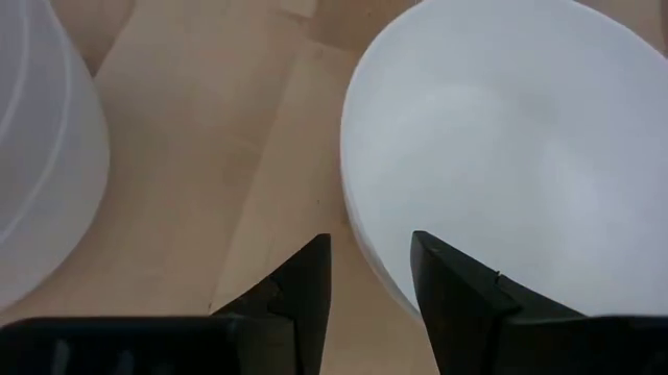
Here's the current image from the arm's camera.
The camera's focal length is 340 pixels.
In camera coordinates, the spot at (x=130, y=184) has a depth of 6 in.
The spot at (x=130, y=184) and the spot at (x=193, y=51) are 3 in apart.
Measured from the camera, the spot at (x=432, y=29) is 6 in away.
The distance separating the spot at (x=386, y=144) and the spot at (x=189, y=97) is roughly 4 in.
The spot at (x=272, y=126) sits 7 in from the camera.
